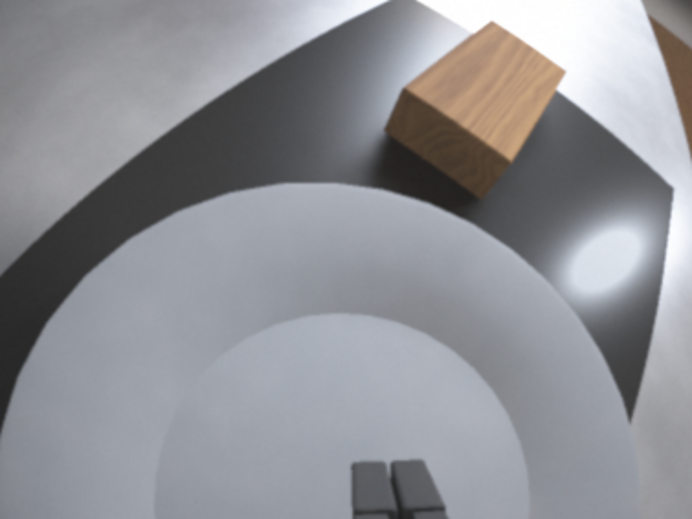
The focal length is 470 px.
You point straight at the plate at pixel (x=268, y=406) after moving 3.5 cm to the left and 1.9 cm up.
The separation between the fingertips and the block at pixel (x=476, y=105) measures 16.2 cm.
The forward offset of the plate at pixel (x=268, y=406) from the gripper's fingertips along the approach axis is 1.9 cm.
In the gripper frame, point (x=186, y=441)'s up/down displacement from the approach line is 1.0 cm up.
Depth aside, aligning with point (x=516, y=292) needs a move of 5.3 cm to the right and 5.4 cm up.
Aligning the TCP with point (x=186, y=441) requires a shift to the left.
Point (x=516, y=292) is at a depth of 17.2 cm.
